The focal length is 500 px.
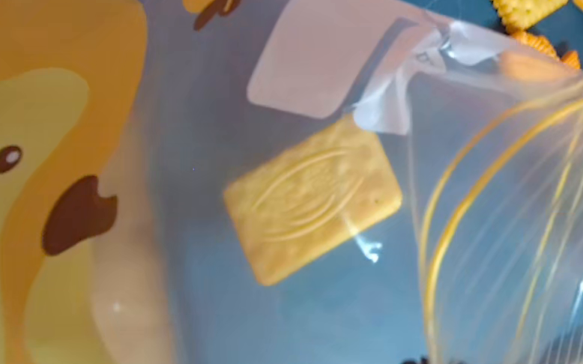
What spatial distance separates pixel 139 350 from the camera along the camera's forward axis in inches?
8.28

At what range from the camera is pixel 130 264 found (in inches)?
8.06

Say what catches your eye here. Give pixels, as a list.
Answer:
- resealable bag (195,103)

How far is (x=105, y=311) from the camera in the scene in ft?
0.677

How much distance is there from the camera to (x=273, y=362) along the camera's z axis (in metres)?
0.216
